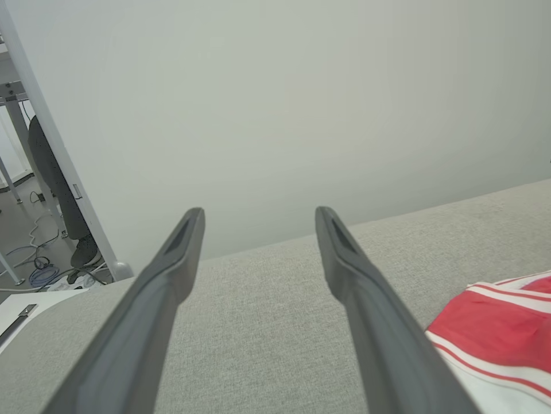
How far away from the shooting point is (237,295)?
34.1 cm

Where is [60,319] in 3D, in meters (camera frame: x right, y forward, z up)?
(-0.293, 0.353, -0.155)

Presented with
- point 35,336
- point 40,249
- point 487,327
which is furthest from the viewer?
point 40,249

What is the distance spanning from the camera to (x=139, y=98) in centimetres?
50.2

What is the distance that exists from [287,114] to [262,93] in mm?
68

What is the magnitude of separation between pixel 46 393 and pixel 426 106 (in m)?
0.78

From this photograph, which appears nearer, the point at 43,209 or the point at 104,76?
the point at 104,76

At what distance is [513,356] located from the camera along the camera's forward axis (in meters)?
0.22

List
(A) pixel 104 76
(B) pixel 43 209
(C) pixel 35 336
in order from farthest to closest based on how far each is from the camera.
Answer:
(B) pixel 43 209
(A) pixel 104 76
(C) pixel 35 336

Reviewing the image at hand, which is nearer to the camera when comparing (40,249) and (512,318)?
(512,318)

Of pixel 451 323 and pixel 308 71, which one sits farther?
pixel 308 71

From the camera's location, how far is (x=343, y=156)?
0.64 metres

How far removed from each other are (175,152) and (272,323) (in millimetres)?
410

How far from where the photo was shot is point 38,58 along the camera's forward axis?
1.434ft

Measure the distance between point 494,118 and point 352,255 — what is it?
0.79m

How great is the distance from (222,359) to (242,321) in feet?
0.15

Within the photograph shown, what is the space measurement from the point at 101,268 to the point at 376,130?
3.447 ft

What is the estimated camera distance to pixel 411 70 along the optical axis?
58.1 cm

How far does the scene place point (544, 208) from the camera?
42.8cm

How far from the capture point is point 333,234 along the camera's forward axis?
94 mm

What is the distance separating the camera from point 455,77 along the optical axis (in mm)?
605

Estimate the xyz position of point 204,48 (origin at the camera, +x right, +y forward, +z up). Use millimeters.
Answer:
(-129, 488, 290)

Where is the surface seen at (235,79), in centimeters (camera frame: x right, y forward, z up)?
(-7.7, 52.2, 24.5)
